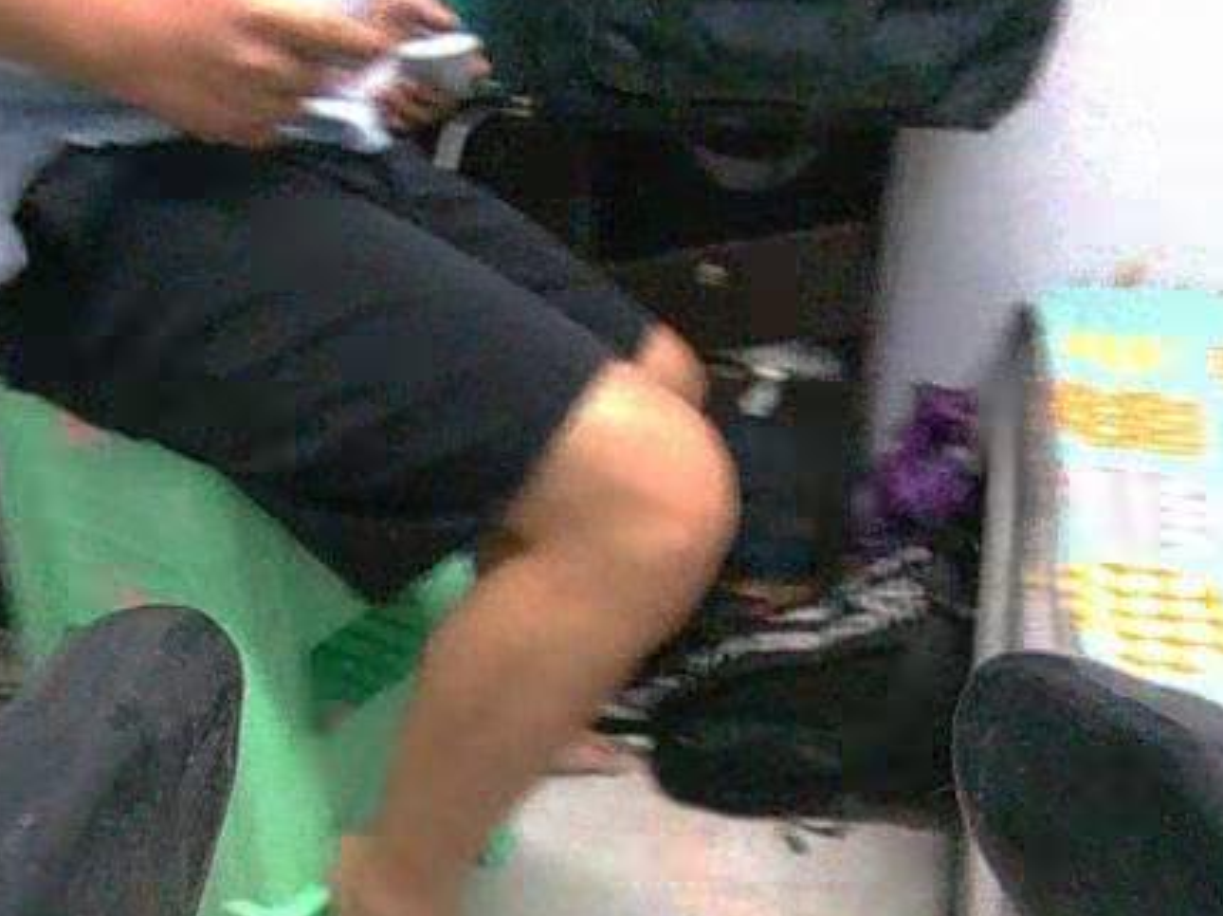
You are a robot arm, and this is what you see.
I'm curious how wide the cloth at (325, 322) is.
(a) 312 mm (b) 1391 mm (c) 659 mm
a
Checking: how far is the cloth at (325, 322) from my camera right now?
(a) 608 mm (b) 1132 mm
a
